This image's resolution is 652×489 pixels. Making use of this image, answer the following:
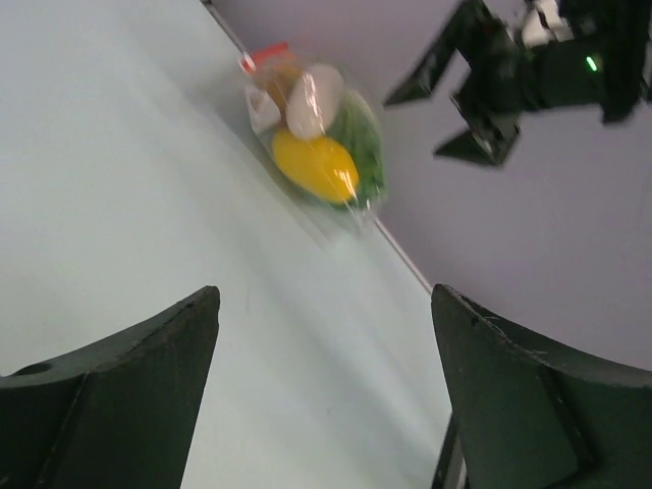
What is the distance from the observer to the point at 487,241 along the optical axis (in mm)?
606

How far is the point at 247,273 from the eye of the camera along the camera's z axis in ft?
1.314

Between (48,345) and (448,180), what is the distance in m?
0.509

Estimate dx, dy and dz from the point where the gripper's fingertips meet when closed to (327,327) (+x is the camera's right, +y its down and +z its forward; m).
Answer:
(0.000, 0.071, 0.293)

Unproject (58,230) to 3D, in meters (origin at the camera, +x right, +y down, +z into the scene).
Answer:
(-0.207, -0.013, 0.301)

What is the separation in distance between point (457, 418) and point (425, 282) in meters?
0.526

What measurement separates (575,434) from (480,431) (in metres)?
0.043

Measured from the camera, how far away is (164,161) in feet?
1.275

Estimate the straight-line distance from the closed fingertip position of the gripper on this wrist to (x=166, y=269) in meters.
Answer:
0.242

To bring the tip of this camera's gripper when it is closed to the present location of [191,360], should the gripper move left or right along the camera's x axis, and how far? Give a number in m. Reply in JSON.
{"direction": "left", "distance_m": 0.039}

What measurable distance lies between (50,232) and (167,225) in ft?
0.300

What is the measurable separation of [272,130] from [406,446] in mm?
387

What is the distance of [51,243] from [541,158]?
0.541 m

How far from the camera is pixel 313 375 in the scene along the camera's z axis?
404 millimetres

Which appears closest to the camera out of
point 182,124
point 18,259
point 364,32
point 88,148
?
point 18,259

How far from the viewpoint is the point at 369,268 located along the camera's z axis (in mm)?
535

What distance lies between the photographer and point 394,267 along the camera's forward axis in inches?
22.62

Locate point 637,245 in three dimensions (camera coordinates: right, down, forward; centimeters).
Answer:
(40.2, -0.4, 51.5)

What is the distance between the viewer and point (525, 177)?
533mm

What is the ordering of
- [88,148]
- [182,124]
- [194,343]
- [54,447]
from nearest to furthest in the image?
1. [54,447]
2. [194,343]
3. [88,148]
4. [182,124]

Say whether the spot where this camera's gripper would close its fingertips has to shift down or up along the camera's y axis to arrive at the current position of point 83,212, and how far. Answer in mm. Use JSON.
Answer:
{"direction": "up", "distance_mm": 46}

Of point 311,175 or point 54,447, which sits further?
point 311,175

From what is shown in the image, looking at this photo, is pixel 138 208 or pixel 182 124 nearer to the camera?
pixel 138 208

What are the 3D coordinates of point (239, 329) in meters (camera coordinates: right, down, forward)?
(-0.083, 0.076, 0.370)

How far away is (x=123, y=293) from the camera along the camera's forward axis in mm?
314

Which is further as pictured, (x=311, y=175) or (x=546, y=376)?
(x=311, y=175)

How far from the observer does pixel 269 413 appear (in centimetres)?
35.6
